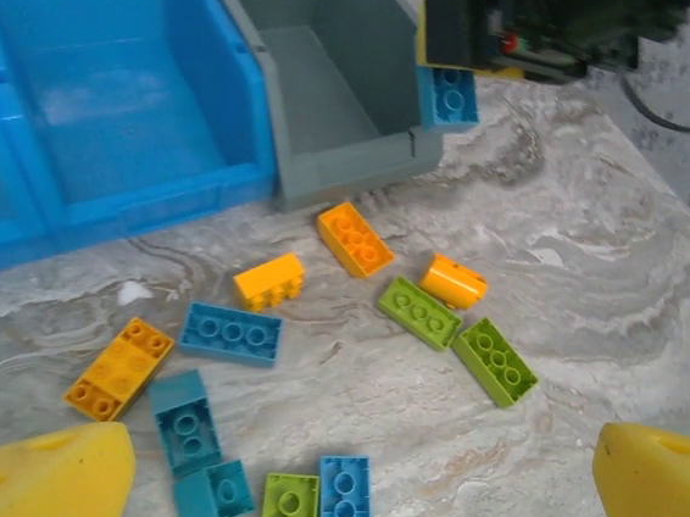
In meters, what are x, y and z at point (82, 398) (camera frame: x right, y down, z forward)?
(-0.155, 0.082, 0.281)

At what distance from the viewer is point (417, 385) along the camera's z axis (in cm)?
35.7

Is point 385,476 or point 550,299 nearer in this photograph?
point 385,476

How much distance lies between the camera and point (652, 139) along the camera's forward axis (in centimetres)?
63.4

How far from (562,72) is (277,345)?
23.5cm

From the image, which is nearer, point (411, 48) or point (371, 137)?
point (411, 48)

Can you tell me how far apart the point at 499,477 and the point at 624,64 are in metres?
0.276

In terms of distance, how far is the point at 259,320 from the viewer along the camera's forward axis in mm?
333

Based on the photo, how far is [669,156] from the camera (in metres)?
0.619

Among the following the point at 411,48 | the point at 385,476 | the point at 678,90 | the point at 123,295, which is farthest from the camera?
the point at 678,90

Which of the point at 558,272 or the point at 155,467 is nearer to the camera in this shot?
the point at 155,467

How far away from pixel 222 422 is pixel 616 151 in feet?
1.735

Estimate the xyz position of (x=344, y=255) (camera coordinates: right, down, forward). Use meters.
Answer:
(0.000, -0.002, 0.380)

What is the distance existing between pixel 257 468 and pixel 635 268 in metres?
0.407

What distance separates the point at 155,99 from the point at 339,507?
367mm

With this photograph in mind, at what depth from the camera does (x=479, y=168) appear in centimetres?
49.0

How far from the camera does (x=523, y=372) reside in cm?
36.2

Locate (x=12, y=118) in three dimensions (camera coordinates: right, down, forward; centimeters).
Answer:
(-17.8, -7.5, 26.0)

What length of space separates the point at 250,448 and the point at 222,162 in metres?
0.235

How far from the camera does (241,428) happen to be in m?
0.313

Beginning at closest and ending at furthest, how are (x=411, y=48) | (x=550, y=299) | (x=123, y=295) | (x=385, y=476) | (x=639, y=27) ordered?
1. (x=639, y=27)
2. (x=385, y=476)
3. (x=123, y=295)
4. (x=411, y=48)
5. (x=550, y=299)

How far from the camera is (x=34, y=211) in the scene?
28.5 cm

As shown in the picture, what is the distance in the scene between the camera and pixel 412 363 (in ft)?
1.197
